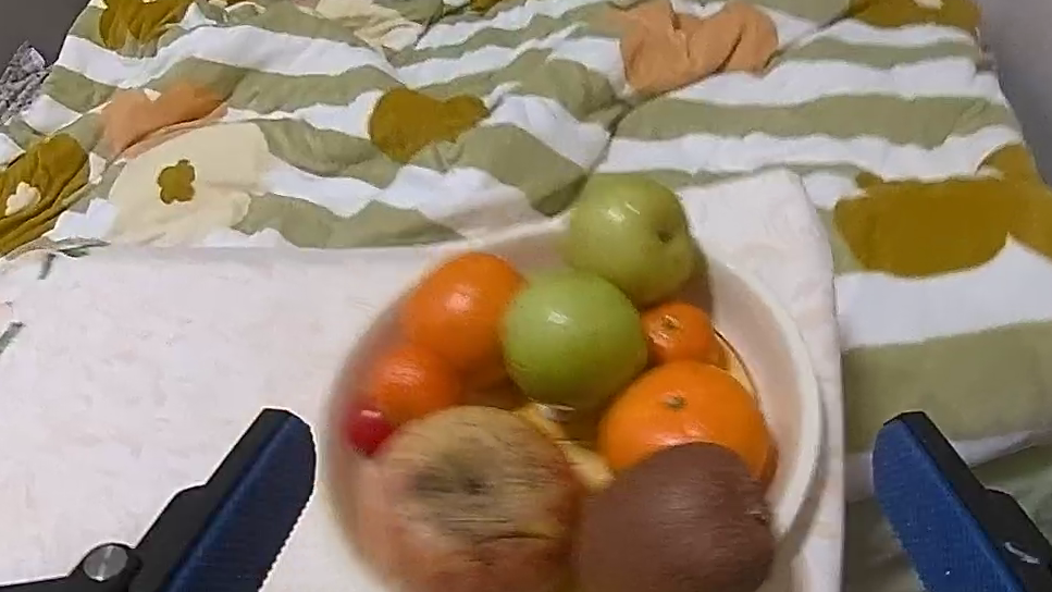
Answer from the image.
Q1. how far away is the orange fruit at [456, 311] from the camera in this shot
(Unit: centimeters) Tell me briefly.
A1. I'd estimate 25.9 cm.

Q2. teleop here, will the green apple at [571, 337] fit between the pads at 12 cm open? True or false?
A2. true

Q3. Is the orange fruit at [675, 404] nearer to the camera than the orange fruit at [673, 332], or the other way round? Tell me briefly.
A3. The orange fruit at [675, 404] is in front.

